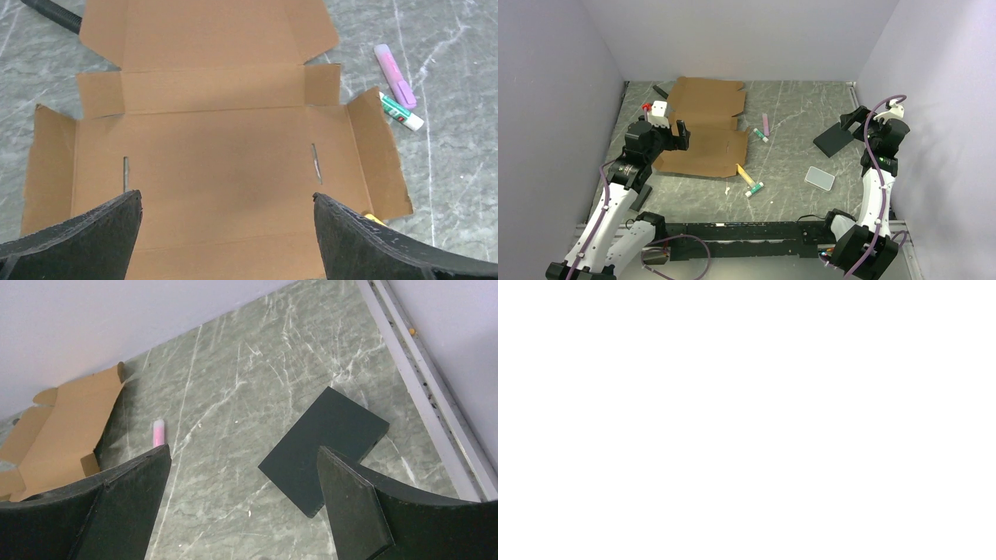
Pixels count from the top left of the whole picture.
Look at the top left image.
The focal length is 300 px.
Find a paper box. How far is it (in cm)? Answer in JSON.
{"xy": [216, 154], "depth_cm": 40.6}
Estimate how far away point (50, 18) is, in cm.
44.4
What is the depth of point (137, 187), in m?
0.382
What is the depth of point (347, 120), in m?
0.443
